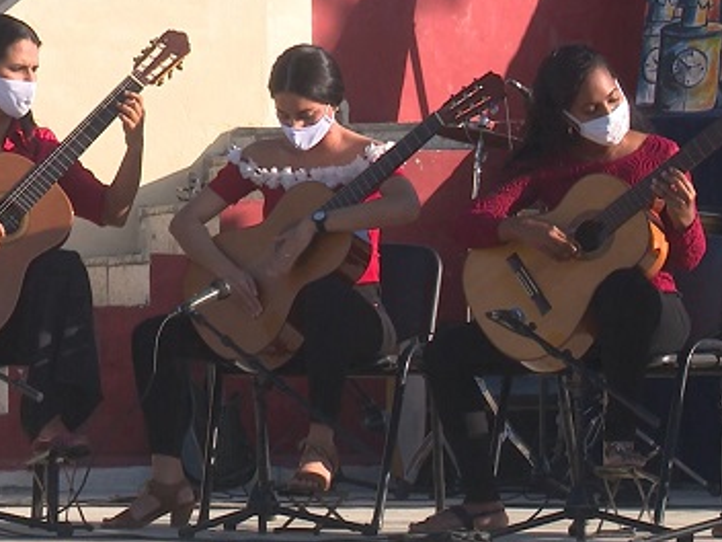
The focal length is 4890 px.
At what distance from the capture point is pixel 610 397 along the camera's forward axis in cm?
1160

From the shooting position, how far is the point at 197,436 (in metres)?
15.6

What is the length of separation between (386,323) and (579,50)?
0.85 m

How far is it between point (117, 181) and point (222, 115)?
15.8 feet

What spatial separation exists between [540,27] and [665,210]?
26.8 ft

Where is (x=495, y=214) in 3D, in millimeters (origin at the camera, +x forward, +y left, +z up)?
(11976, -329, 138)

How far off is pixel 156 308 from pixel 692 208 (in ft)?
16.0

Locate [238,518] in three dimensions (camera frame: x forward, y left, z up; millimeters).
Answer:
(12218, 305, -618)

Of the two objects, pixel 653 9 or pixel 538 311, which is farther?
pixel 653 9

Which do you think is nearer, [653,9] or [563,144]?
[563,144]

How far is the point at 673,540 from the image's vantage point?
11.5m

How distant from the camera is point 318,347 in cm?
1221

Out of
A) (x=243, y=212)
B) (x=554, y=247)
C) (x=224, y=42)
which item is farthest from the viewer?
(x=224, y=42)

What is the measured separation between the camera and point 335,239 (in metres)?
12.4

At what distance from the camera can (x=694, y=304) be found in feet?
39.6

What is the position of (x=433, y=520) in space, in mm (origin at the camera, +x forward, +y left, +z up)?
(11845, -177, -604)

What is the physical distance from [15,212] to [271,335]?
31.1 inches

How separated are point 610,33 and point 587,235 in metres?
8.43

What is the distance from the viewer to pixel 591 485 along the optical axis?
466 inches

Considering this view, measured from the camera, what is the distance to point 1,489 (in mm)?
15777

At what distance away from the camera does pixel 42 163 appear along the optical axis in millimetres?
12675

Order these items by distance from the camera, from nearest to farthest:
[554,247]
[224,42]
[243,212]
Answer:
1. [554,247]
2. [243,212]
3. [224,42]

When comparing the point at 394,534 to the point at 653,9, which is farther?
the point at 653,9
